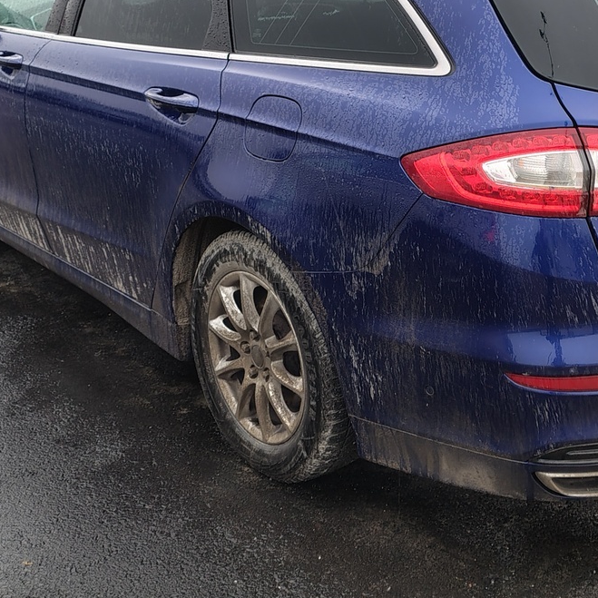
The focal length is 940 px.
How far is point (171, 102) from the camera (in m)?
2.365
